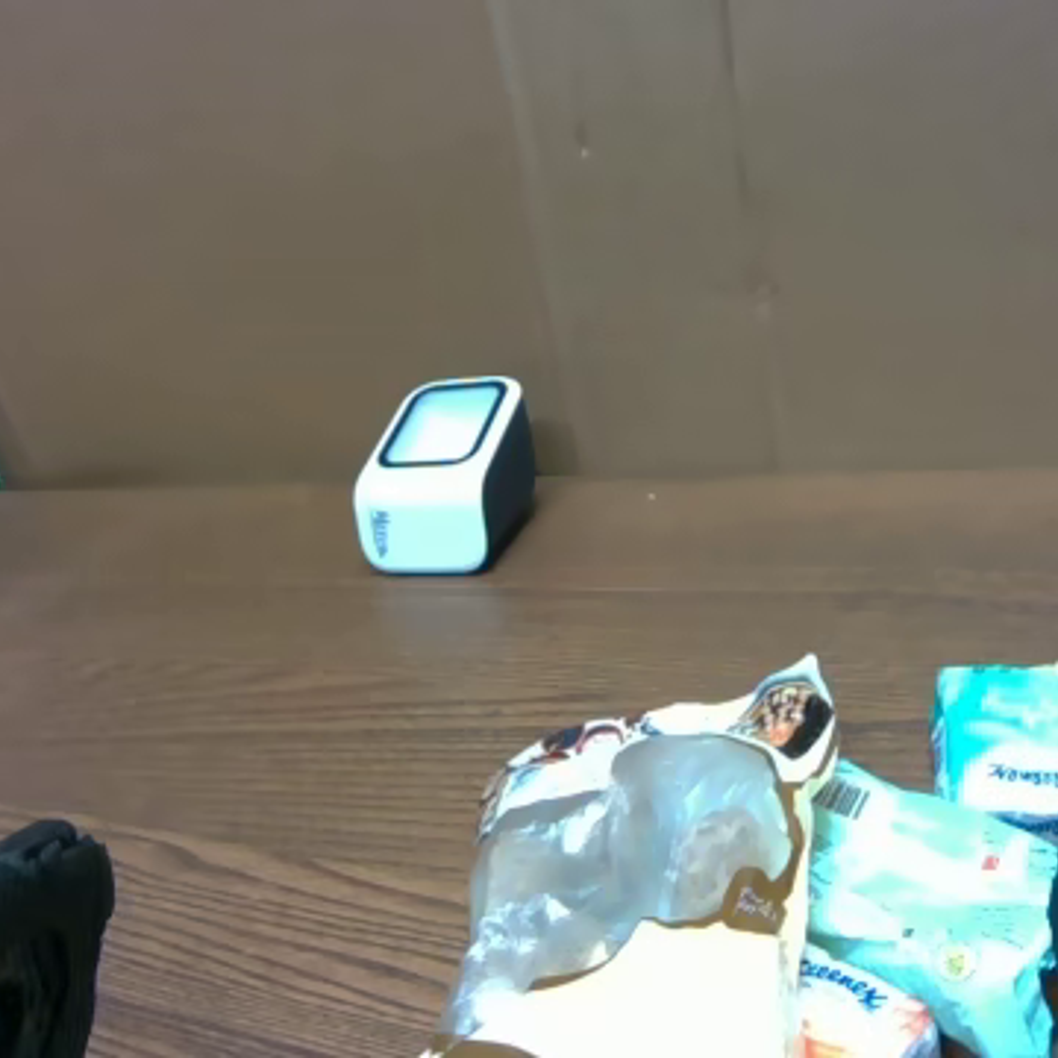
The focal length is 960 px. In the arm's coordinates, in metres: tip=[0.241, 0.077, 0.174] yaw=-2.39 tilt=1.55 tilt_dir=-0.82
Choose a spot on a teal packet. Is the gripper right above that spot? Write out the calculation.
Teal packet: pixel (930, 877)
Where the gripper would land: below the picture
Error right in the picture ≈ 0.074 m
Error up in the picture ≈ 0.143 m
Picture right, in the arm's axes = (cos(yaw), sin(yaw)) = (cos(-2.39), sin(-2.39)) = (-0.731, -0.683)
Picture up, in the arm's axes = (-sin(yaw), cos(yaw)) = (0.683, -0.731)
Move = error right · picture right + error up · picture up = 0.074 · (-0.731, -0.683) + 0.143 · (0.683, -0.731) = (0.044, -0.155) m
Target = tip + move = (0.241, 0.077) + (0.044, -0.155) = (0.285, -0.078) m
Distance to move = √(0.044² + (-0.155)²) = 0.161 m
Lined up (within 0.02 m)? 0.161 ≥ 0.02, so no
